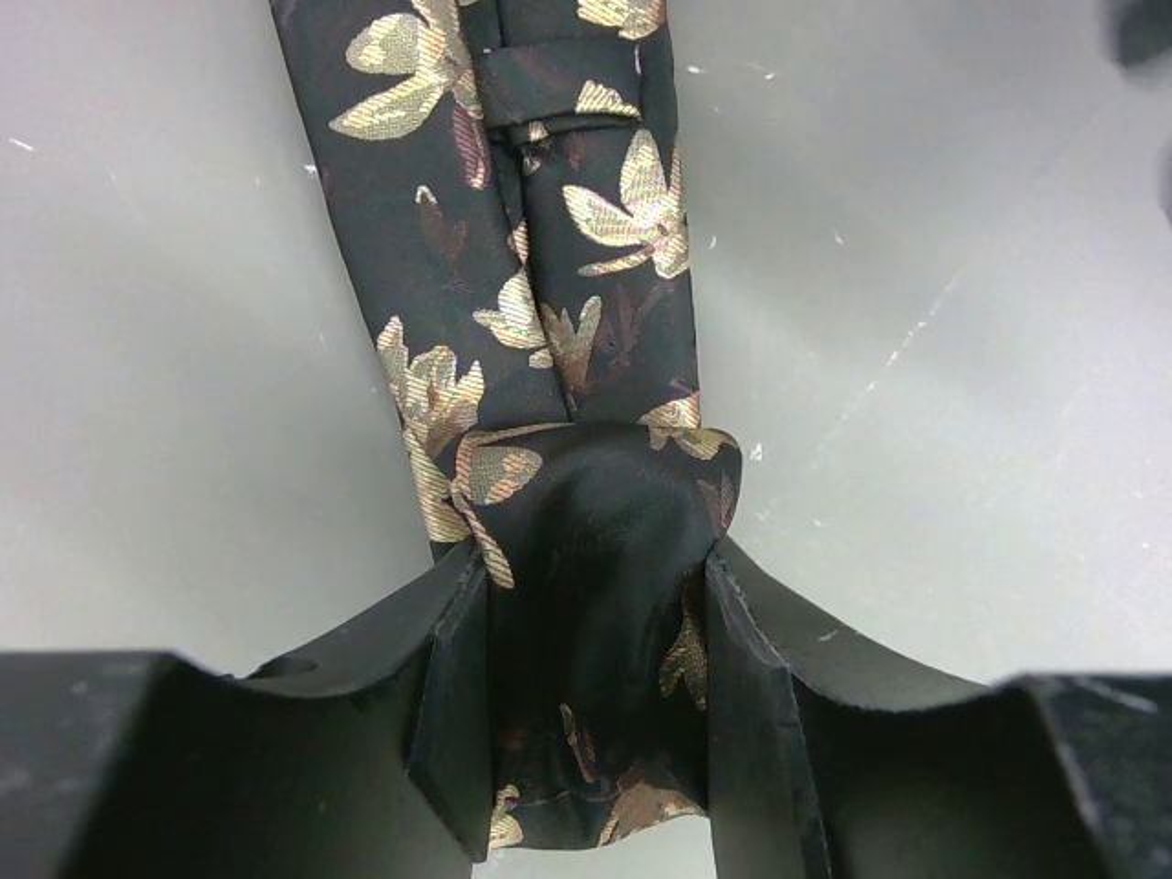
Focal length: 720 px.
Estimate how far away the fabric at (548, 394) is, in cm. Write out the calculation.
Actual span ≈ 5.8 cm
Edges: (403, 433), (695, 355)
Apparent span = √((695 − 403)² + (433 − 355)²) = 302 px
Depth = focal length × actual span / apparent span = 720 × 5.8 / 302 = 13.8 cm
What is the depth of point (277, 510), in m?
0.146
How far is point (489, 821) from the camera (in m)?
0.118
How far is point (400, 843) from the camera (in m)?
0.072
